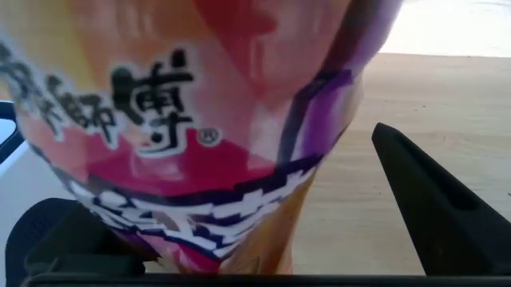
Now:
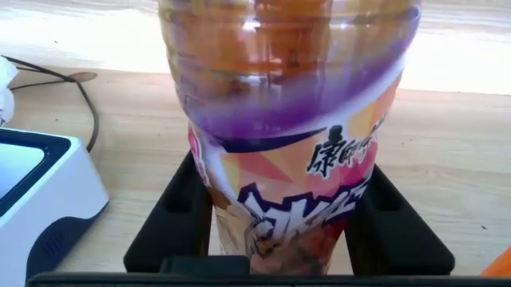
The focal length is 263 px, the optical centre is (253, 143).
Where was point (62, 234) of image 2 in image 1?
[44, 222]
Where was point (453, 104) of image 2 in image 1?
[464, 68]
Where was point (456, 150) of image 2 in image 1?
[472, 115]
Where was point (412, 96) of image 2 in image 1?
[420, 61]
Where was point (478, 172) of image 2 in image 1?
[498, 137]
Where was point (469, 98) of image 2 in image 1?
[479, 61]
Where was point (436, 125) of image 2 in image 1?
[448, 90]
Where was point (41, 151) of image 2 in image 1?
[8, 125]
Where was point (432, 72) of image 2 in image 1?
[441, 35]
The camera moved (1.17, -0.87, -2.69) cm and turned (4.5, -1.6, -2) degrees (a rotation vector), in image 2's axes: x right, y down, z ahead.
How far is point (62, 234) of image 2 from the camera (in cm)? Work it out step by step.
Same point in image 1: (44, 222)
Lens distortion: small
Corrected for the turn = (44, 222) rotated by (-4.5, 1.6, 2) degrees = (48, 236)
Parallax in x = 48 - 62 = -14 px
Pixels from centre = 48 - 253 = -205 px
Depth = (focal length × move right - pixels from centre × move ahead) / parallax = (263 × 1.17 - (-205) × (-2.69)) / (-14) = (307.71 - 551.45) / (-14) = -243.74 / (-14) = 17.4 cm
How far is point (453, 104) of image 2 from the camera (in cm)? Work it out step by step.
Same point in image 1: (464, 68)
Lens distortion: small
Corrected for the turn = (464, 68) rotated by (-4.5, 1.6, 2) degrees = (475, 96)
Parallax in x = 475 - 453 = 22 px
Pixels from centre = 475 - 253 = 222 px
Depth = (focal length × move right - pixels from centre × move ahead) / parallax = (263 × 1.17 - 222 × (-2.69)) / 22 = (307.71 - (-597.18)) / 22 = 904.89 / 22 = 41.1 cm
